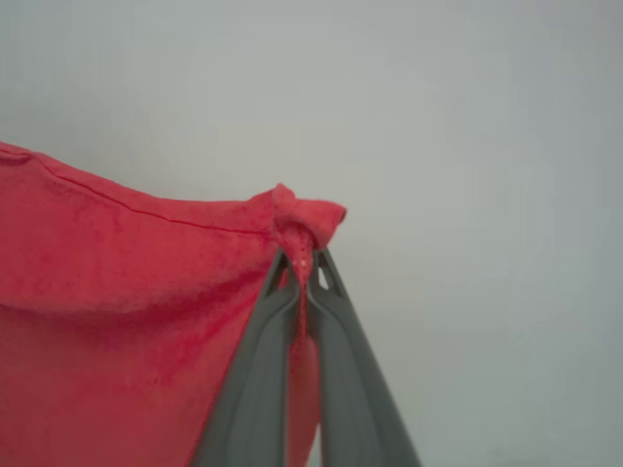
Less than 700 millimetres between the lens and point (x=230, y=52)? yes
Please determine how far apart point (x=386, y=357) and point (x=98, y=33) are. 469 millimetres
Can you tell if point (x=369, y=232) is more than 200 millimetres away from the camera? yes
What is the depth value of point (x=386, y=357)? 373 millimetres
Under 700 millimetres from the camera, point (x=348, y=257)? yes
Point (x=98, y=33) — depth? 303 millimetres
